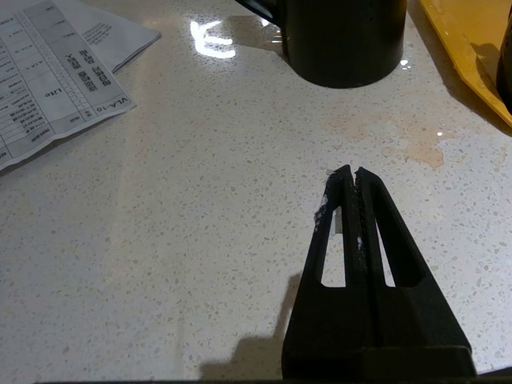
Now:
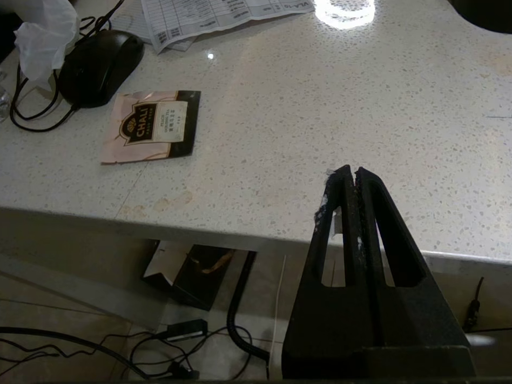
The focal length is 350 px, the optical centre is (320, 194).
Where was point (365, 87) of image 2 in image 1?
[208, 196]
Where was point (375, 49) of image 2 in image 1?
[212, 143]
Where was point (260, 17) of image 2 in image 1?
[66, 132]
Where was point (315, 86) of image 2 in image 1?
[148, 211]
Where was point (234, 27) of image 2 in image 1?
[33, 154]
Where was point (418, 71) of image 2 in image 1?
[264, 159]
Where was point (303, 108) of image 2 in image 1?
[137, 246]
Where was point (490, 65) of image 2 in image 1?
[340, 131]
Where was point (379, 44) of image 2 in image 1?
[216, 134]
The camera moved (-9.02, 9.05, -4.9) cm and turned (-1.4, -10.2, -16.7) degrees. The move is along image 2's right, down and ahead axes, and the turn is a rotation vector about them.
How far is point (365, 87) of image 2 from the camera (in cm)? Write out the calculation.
Match in image 1: (208, 196)
Lens distortion: small
Without the rotation = (208, 196) rotated by (1.4, 10.2, 16.7) degrees = (278, 165)
Parallax in x = 278 - 365 = -87 px
Pixels from centre = 278 - 320 = -42 px
Depth = (focal length × move right - pixels from centre × move ahead) / parallax = (350 × (-9.02) - (-42) × (-4.9)) / (-87) = (-3157 - 205.8) / (-87) = -3362.8 / (-87) = 38.7 cm
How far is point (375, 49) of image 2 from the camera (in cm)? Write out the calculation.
Match in image 1: (212, 143)
Lens distortion: small
Without the rotation = (212, 143) rotated by (1.4, 10.2, 16.7) degrees = (296, 117)
Parallax in x = 296 - 375 = -79 px
Pixels from centre = 296 - 320 = -24 px
Depth = (focal length × move right - pixels from centre × move ahead) / parallax = (350 × (-9.02) - (-24) × (-4.9)) / (-79) = (-3157 - 117.6) / (-79) = -3274.6 / (-79) = 41.5 cm
